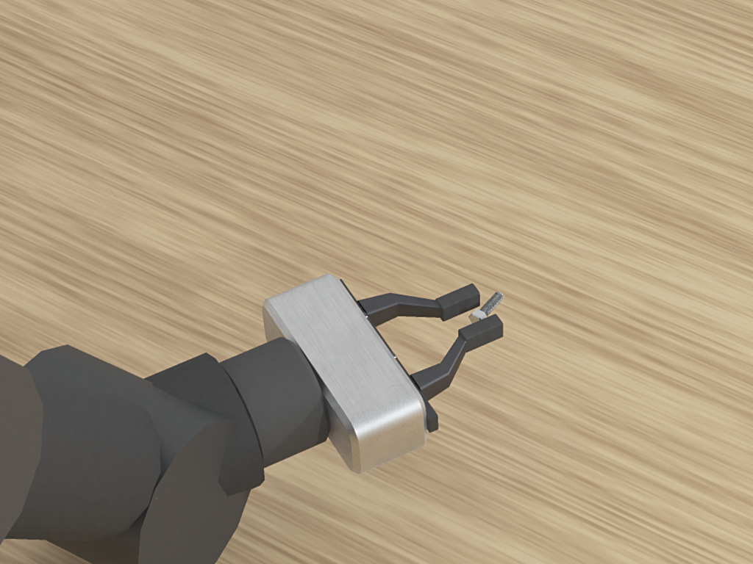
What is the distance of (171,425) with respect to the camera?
1.28 metres

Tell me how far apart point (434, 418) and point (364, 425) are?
0.04 m

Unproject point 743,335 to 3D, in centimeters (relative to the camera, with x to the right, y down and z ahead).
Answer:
(22.7, 3.3, 152.5)

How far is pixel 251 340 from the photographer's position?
152.5 centimetres

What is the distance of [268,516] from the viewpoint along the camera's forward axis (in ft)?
4.60

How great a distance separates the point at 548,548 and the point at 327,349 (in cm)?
16.9

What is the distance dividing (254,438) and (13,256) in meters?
0.34

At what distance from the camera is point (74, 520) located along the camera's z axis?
115.5cm

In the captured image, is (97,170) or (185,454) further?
(97,170)

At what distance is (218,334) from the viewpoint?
1.53 metres

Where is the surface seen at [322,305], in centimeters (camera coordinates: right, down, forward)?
(-3.0, 1.3, 137.1)

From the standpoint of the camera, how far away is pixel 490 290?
1562 millimetres

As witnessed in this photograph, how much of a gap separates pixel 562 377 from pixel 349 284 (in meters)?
0.16

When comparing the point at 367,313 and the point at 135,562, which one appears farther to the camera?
the point at 367,313

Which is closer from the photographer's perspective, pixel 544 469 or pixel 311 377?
pixel 311 377

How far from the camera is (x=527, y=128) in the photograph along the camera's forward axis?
1702mm

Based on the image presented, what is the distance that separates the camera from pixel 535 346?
59.77 inches
